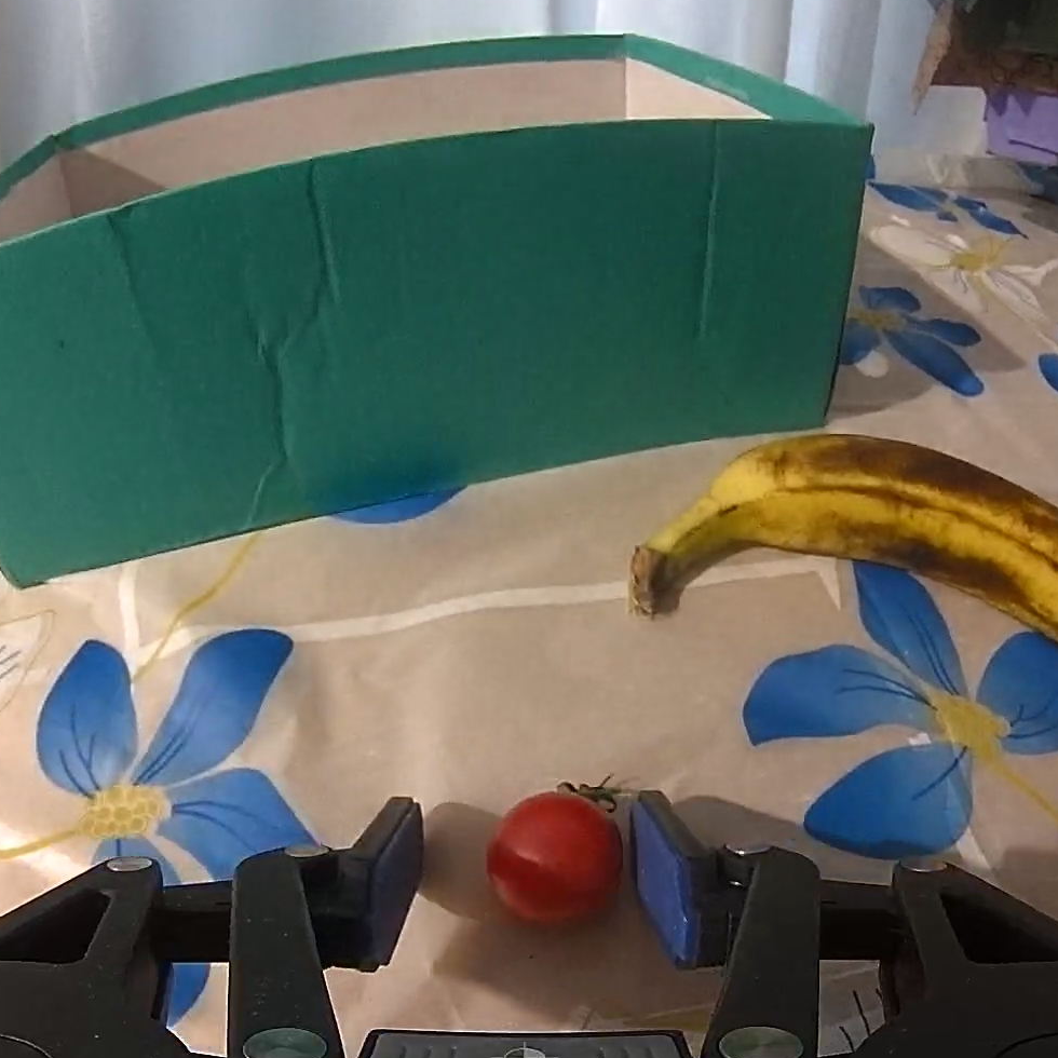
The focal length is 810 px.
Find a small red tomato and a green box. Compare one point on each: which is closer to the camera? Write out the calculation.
Small red tomato: pixel (558, 843), depth ≈ 14.5 cm
Green box: pixel (228, 308), depth ≈ 18.3 cm
Compare the depths: 14.5 < 18.3
Closer: small red tomato
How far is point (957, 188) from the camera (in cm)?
47.9
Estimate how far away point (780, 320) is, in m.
0.228
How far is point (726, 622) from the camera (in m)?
0.207
